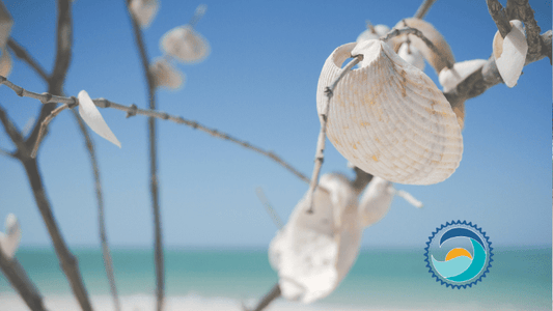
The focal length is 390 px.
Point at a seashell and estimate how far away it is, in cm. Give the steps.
Pixel: (390, 117)
Endpoints: (329, 56), (448, 176)
Span in pixels = √((448 - 329)² + (176 - 56)²) = 169 px
Real span ≈ 6.7 cm
Depth = focal length × real span / span in pixels = 390 × 6.7 / 169 = 15.5 cm
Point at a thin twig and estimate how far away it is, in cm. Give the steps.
Pixel: (323, 132)
Endpoints: (308, 210), (356, 55)
Span in pixels = √((356 - 308)² + (210 - 55)²) = 162 px
Real span ≈ 5.2 cm
Depth = focal length × real span / span in pixels = 390 × 5.2 / 162 = 12.5 cm
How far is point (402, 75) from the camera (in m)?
0.148
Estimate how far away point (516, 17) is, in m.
0.165
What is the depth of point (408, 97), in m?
0.150
